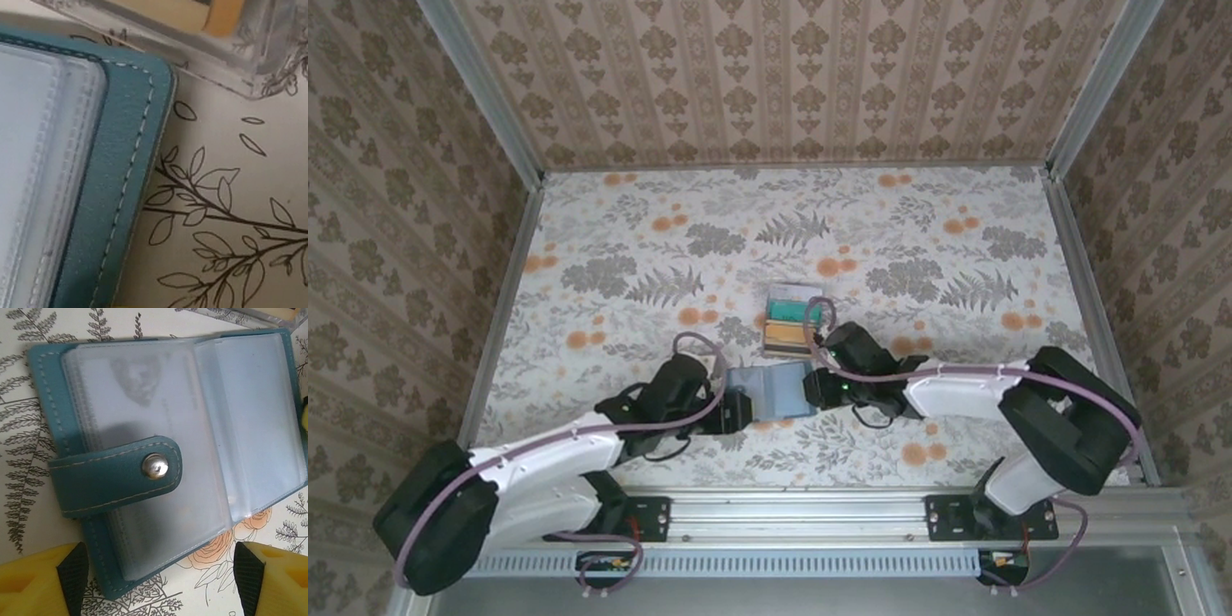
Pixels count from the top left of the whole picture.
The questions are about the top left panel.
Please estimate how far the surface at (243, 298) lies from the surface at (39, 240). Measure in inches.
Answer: 1.6
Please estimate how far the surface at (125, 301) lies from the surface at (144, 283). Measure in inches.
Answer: 0.2
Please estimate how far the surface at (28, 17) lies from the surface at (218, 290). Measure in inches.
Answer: 2.8
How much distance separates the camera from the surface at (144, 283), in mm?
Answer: 101
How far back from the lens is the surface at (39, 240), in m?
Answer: 0.095
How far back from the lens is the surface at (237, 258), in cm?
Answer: 9.7
